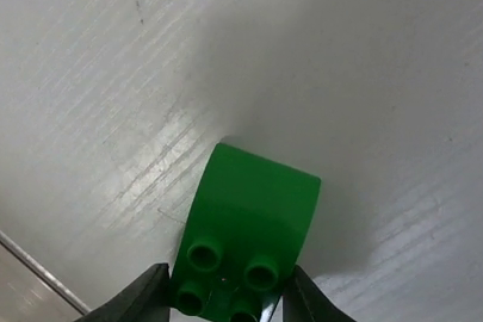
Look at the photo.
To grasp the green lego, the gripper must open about 3.1 cm.
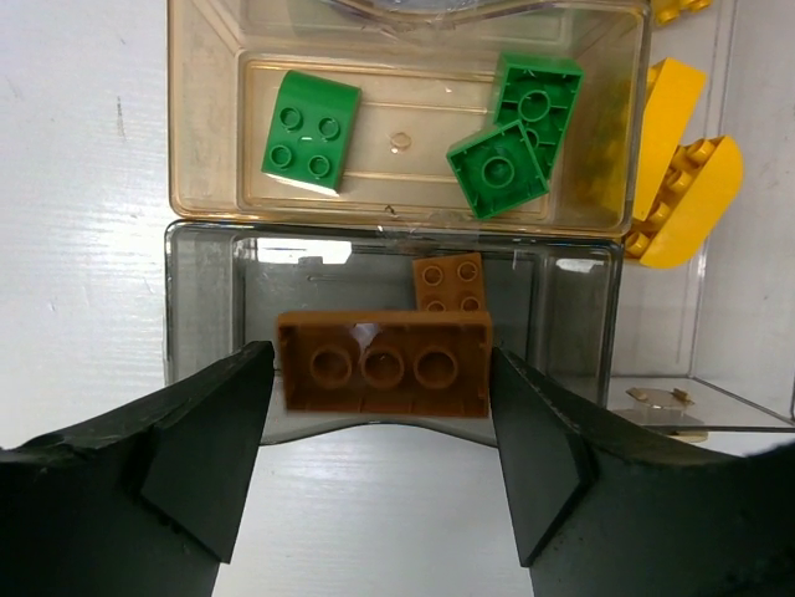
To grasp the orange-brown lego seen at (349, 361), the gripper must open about 2.9 cm.
